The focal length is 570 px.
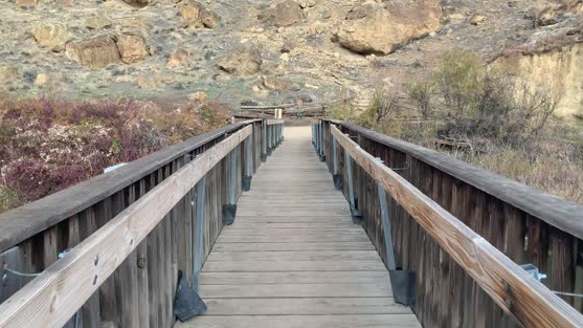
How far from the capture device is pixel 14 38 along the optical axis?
48.8 metres

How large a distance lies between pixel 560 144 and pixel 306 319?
42.1 feet

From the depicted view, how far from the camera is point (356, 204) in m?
7.28

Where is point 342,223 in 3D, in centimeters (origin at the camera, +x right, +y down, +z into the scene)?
(64, 75, 710)

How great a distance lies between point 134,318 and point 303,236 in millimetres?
3616

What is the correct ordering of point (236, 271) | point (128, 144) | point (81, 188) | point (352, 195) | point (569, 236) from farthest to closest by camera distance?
point (128, 144) → point (352, 195) → point (236, 271) → point (81, 188) → point (569, 236)

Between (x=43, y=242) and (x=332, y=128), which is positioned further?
(x=332, y=128)

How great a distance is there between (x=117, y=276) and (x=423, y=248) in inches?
80.5

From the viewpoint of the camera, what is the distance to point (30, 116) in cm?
1548

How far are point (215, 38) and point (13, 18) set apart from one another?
18738 millimetres

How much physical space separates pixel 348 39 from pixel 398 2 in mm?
6731

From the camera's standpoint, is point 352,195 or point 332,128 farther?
point 332,128

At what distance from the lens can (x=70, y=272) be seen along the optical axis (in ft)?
5.56

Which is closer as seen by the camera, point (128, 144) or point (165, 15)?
point (128, 144)

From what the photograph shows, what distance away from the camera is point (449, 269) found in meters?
3.21

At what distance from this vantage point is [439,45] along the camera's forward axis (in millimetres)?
49118

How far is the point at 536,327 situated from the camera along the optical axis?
1564mm

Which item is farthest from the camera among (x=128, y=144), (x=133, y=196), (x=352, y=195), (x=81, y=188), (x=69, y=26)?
(x=69, y=26)

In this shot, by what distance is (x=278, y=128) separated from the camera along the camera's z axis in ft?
71.7

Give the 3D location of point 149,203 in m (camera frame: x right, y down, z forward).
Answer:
(-0.70, 0.19, 2.80)

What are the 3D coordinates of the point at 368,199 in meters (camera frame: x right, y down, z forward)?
(0.86, 0.39, 6.26)

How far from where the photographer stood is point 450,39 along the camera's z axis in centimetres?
4956

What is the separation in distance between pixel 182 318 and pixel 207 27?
5306 centimetres
